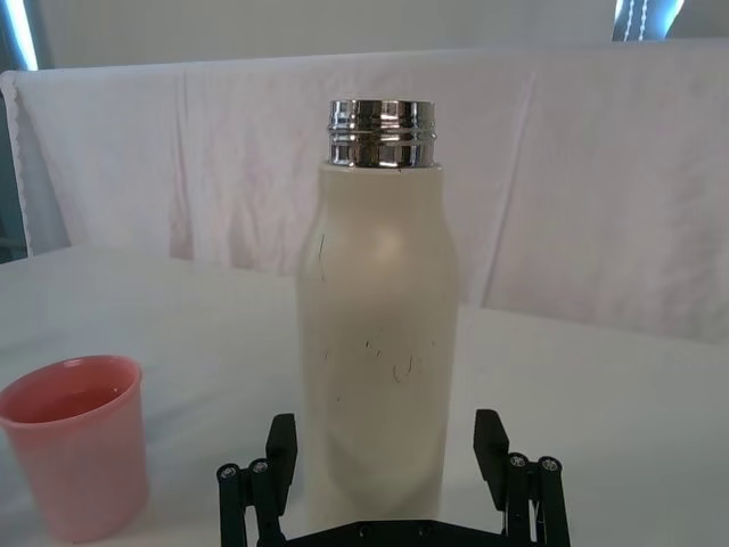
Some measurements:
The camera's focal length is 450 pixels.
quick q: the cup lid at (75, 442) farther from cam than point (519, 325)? no
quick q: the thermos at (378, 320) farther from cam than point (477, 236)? no
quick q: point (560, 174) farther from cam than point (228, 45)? no
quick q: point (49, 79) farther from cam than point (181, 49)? no
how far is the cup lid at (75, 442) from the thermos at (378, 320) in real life approx. 0.173 metres
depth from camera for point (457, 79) approx. 0.547 metres
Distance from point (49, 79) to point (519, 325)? approx. 0.919 metres
